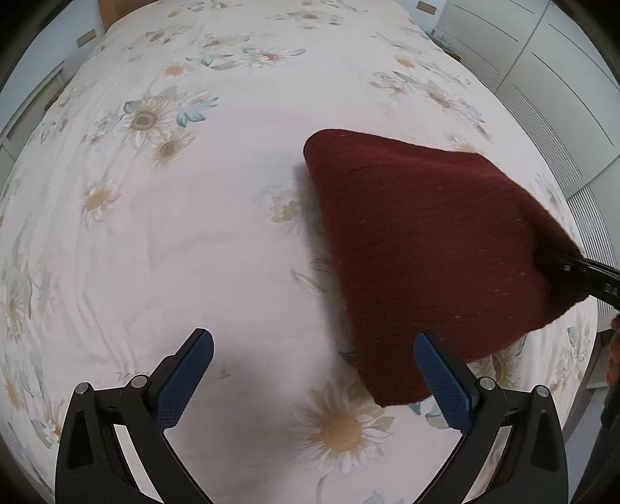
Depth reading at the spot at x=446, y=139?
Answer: Estimated at 12 inches.
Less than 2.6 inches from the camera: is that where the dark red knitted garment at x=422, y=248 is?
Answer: no
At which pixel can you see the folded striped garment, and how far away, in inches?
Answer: I can't spot any folded striped garment.
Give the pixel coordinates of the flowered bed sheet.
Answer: x=217, y=216
